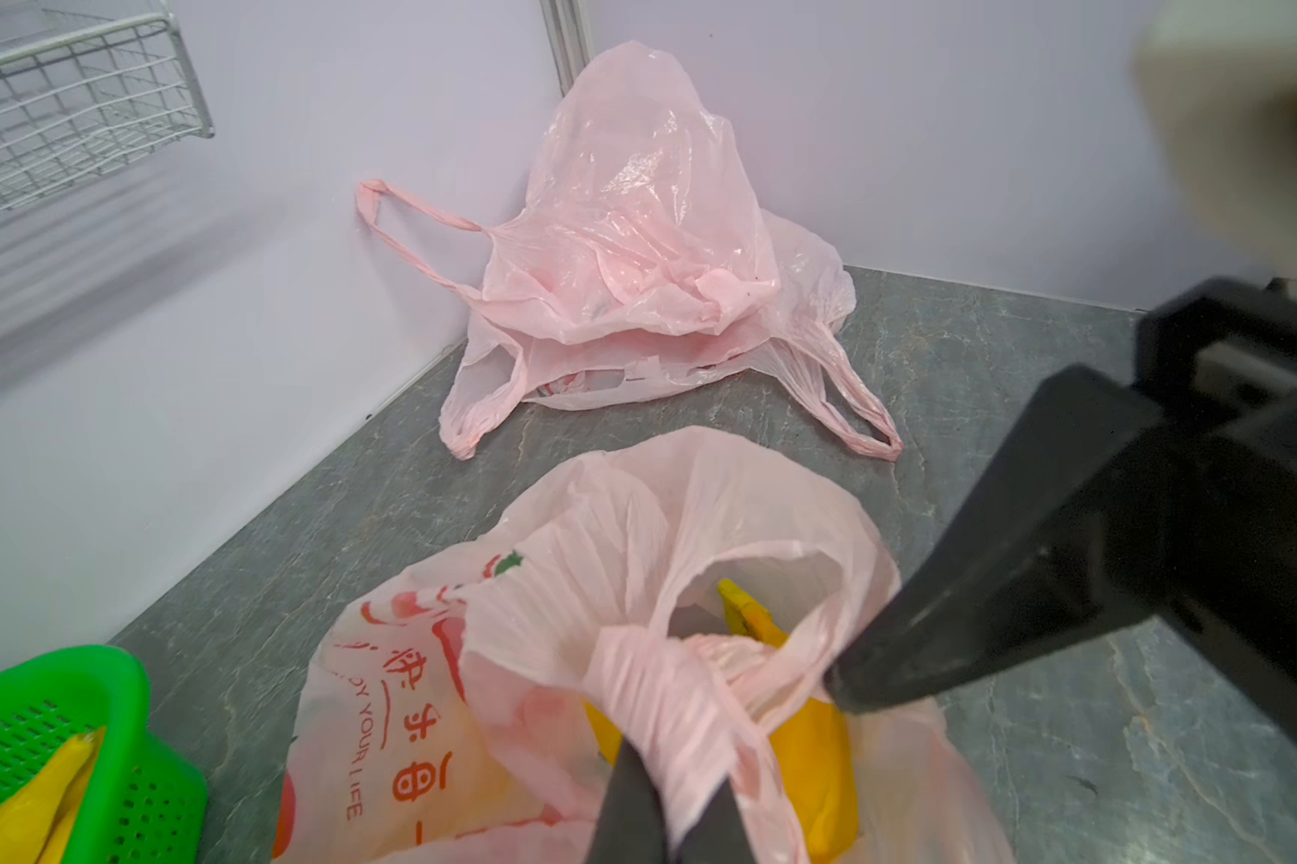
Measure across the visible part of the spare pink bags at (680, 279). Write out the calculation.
Real size ≈ 36.9 cm
Edges: (462, 360), (811, 232)
Apparent size = sqrt((811 - 462)^2 + (360 - 232)^2) = 372 px
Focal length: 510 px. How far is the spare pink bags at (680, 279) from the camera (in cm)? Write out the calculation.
Depth = focal length * real size / apparent size = 510 * 36.9 / 372 = 50.6 cm
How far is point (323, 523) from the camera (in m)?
0.433
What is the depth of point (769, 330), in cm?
45.0
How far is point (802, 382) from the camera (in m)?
0.435
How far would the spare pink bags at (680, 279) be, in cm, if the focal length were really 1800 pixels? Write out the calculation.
Depth = focal length * real size / apparent size = 1800 * 36.9 / 372 = 178.5 cm
